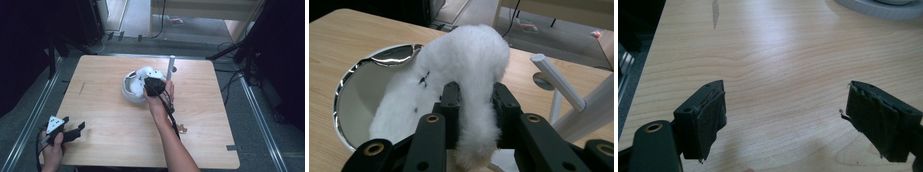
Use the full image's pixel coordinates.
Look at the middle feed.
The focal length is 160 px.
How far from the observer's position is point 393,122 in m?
0.129

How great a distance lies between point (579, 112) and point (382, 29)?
416 mm

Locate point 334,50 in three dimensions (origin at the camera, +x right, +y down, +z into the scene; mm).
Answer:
(-258, -74, 316)

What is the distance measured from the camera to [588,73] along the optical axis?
0.341 m

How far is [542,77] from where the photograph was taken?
12.91 inches

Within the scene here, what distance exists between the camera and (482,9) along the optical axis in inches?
71.78

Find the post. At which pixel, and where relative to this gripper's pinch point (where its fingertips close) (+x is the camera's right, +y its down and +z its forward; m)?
[557,82], offset (0.052, -0.011, -0.014)

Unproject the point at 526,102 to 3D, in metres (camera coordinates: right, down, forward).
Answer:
(0.116, 0.028, 0.274)

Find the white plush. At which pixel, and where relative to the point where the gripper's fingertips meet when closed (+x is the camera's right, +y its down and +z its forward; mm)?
[467, 72], offset (-5, -17, -18)

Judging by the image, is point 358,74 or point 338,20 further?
point 338,20

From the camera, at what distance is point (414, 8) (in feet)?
4.089

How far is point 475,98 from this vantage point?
0.089m

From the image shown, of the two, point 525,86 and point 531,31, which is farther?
point 531,31

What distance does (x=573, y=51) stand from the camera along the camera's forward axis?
146.2 cm

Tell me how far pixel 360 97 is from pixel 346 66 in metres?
0.179

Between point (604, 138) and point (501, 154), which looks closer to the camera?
point (501, 154)

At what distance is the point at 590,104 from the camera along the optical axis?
0.328 feet

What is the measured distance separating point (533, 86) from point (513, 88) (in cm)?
4.2

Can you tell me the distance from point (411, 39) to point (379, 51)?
232 mm

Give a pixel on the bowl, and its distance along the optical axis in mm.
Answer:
[356, 99], 153 mm
